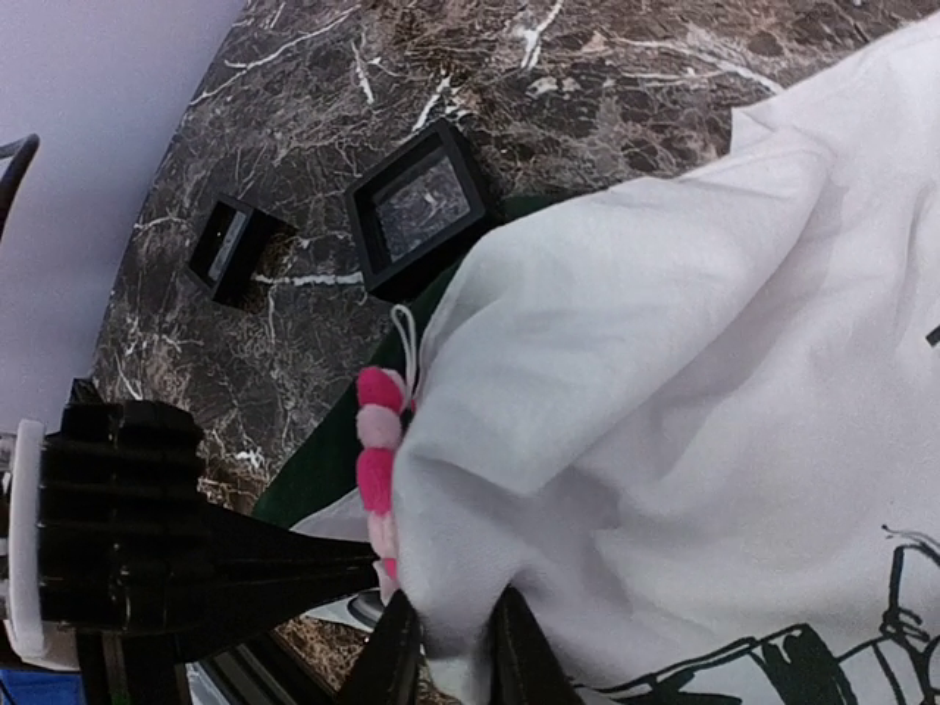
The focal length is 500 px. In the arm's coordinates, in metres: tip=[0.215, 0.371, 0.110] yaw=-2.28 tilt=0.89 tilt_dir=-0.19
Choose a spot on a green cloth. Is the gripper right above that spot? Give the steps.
Green cloth: pixel (317, 476)
Spot straight below the gripper: (458, 608)
Gap right in the picture ≈ -0.124 m
Gap up in the picture ≈ 0.033 m
Picture right, in the arm's axes = (cos(yaw), sin(yaw)) = (cos(-2.28), sin(-2.28)) = (-0.651, -0.759)
Picture up, in the arm's axes = (-sin(yaw), cos(yaw)) = (0.759, -0.651)
Move = gap right * picture right + gap up * picture up = -0.124 * (-0.651, -0.759) + 0.033 * (0.759, -0.651) = (0.106, 0.073) m
Target = tip + move = (0.215, 0.371) + (0.106, 0.073) = (0.321, 0.444) m
Distance to move = sqrt(0.106^2 + 0.073^2) = 0.129 m
Lined up (within 0.02 m)? 0.129 >= 0.02, so no
